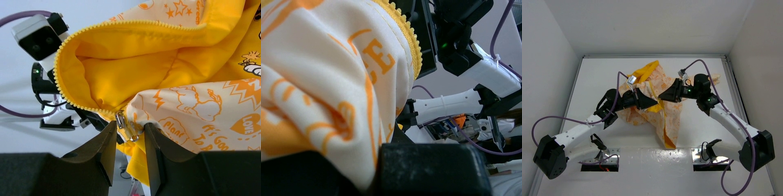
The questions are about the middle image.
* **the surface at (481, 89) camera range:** 45.7 cm.
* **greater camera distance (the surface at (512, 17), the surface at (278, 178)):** The surface at (512, 17).
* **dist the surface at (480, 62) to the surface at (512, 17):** 42.3 cm.
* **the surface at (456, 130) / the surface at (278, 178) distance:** 119.8 cm.
